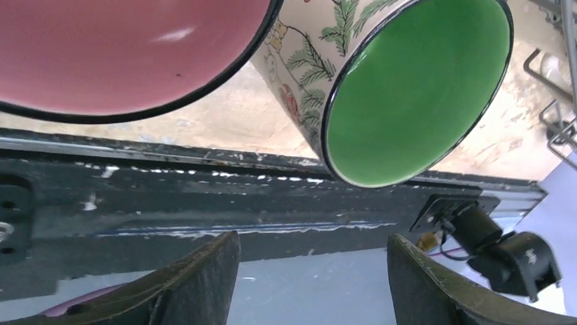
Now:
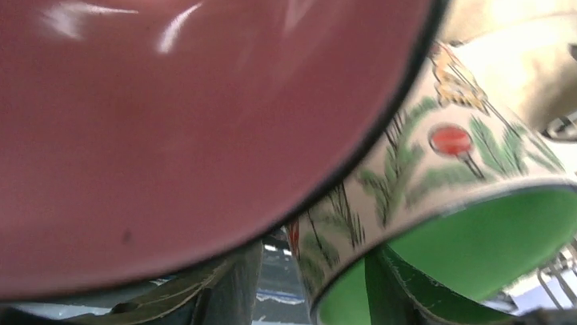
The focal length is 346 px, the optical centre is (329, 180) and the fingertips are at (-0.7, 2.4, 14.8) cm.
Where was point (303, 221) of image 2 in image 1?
[295, 89]
